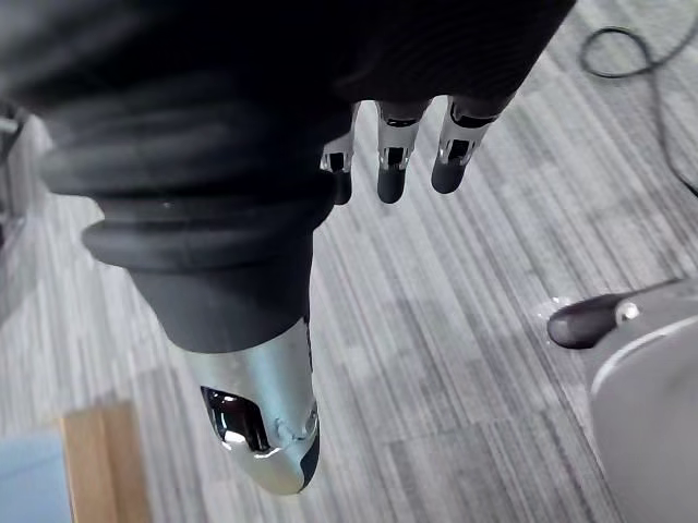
Question: Let me know the depth of the spot at pixel (83, 404). A rough figure will do. Reply in plain English.
Answer: That's 1.26 meters.

Question: Could you estimate how far the spot at pixel (354, 305) is from the camera? A rough figure will do. Reply in plain English.
Answer: 0.69 meters, roughly.

Question: Estimate the distance from the camera to the spot at pixel (642, 90). A rough figure will do. Reply in plain English.
Answer: About 0.50 meters from the camera.

Question: Need depth of the spot at pixel (650, 141) from the camera. A rough figure will do. Reply in plain English.
Answer: The depth is 0.48 meters.

Question: Tell me the distance from the camera to the spot at pixel (551, 320). A rough figure will do. Reply in plain English.
Answer: 0.52 meters from the camera.

Question: Depth of the spot at pixel (84, 265) from the viewer? A rough figure will do. Reply in plain English.
Answer: Close to 1.34 meters.

Question: Let me know the depth of the spot at pixel (469, 214). A rough figure will do. Reply in plain English.
Answer: About 0.59 meters.

